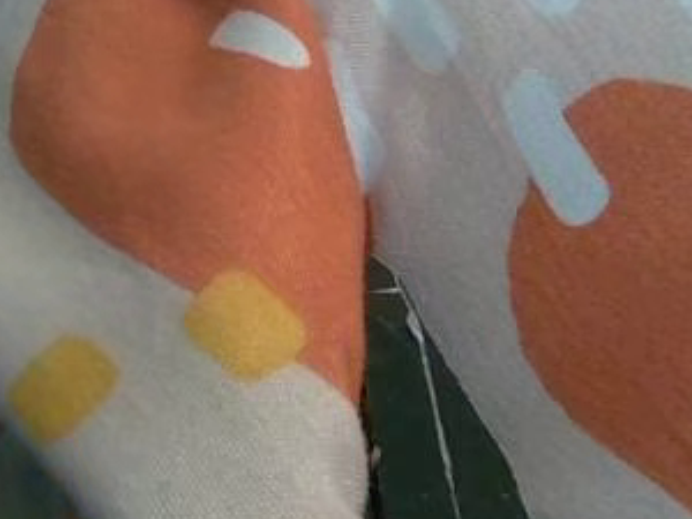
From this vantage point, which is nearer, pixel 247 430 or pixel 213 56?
pixel 247 430

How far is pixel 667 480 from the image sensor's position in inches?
3.29

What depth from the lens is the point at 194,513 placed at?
0.222 feet

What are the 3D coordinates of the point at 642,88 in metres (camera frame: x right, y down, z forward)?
(0.029, -0.017, 0.097)

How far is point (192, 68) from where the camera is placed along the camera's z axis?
0.310ft

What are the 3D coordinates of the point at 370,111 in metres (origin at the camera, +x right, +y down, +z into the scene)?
(0.002, -0.016, 0.103)

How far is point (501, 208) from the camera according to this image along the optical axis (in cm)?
9.7

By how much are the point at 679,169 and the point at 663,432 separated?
25 millimetres

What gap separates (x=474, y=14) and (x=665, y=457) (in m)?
0.049

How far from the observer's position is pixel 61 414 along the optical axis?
0.236 ft

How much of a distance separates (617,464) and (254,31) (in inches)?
2.09

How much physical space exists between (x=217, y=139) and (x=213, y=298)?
0.061 ft

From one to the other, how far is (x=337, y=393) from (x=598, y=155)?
1.53 inches

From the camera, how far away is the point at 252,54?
0.093 meters

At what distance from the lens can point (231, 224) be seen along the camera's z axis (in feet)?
0.260

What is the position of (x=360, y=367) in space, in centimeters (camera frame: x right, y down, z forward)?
(0.1, 0.9, 8.0)

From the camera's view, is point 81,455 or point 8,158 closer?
point 81,455

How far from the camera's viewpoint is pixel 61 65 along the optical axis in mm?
100

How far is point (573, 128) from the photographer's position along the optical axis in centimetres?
9.7

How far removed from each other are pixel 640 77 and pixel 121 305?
0.185 feet
